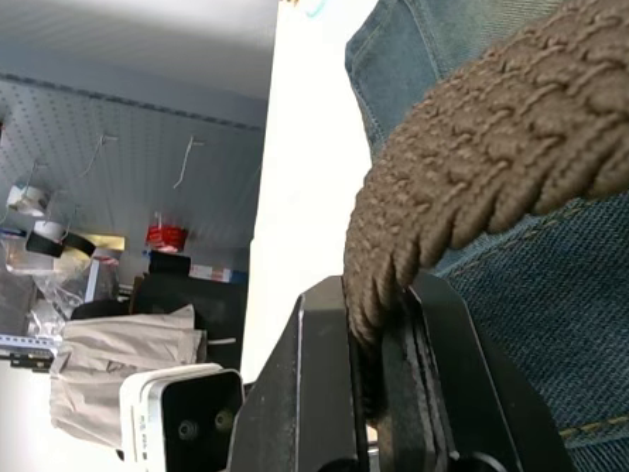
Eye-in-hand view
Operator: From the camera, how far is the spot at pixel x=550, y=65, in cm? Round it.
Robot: Its depth is about 6 cm.
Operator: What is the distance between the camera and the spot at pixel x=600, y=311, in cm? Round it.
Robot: Roughly 11 cm from the viewpoint.
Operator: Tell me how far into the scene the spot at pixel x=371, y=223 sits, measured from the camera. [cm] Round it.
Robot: The camera is 7 cm from the spot at pixel x=371, y=223.
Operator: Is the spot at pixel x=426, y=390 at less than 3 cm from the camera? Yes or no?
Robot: No.
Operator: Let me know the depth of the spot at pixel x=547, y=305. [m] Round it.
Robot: Approximately 0.12 m.
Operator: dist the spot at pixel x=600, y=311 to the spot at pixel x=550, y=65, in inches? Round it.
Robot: Somewhere around 3 in.
